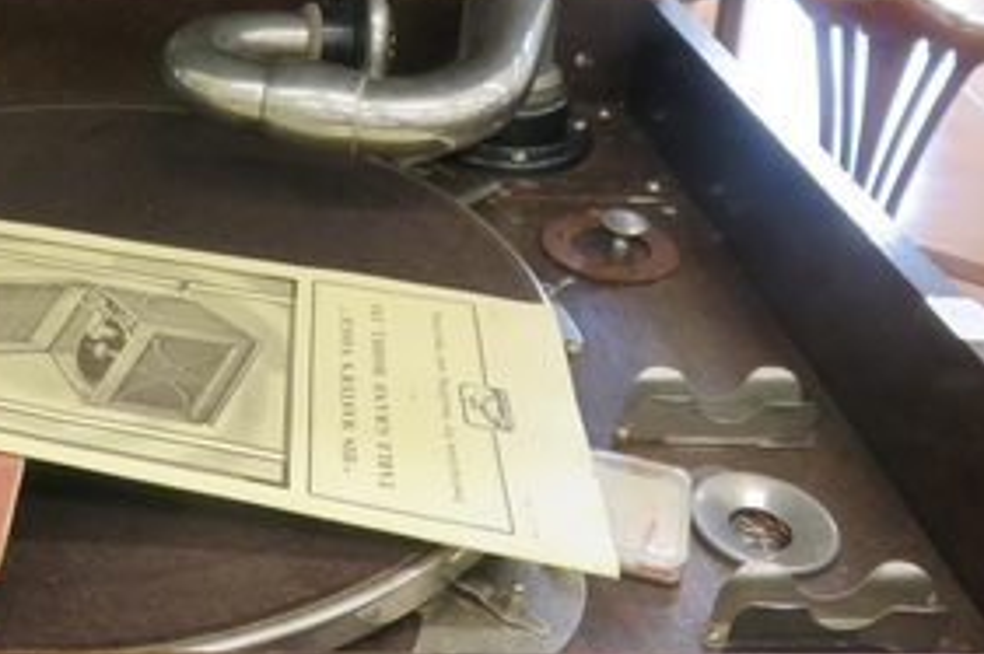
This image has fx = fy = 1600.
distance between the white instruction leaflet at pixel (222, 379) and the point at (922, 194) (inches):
22
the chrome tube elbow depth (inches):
20
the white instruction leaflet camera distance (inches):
17
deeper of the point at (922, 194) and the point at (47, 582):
point at (922, 194)
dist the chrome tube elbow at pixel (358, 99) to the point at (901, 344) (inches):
7
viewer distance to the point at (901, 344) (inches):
18
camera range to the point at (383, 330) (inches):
18
